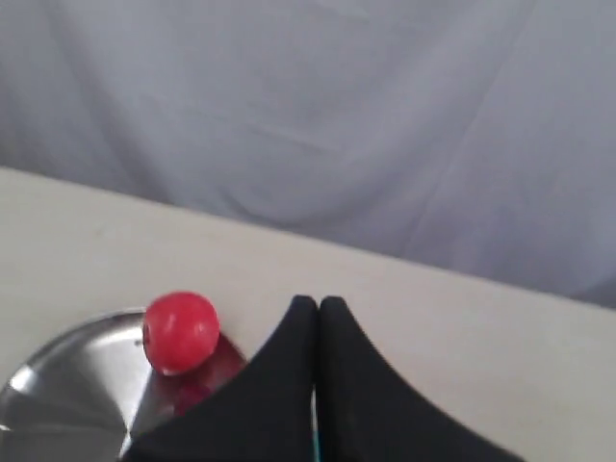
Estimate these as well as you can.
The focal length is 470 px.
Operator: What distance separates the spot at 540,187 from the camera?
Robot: 95.7 cm or so.
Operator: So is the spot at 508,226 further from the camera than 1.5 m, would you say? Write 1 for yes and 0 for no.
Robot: 0
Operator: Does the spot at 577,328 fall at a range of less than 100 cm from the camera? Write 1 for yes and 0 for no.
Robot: 1
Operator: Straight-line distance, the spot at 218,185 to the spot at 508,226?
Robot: roughly 66.2 cm
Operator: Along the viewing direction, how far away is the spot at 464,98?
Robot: Roughly 87.1 cm from the viewpoint.
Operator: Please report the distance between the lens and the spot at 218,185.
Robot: 112.0 cm, roughly.
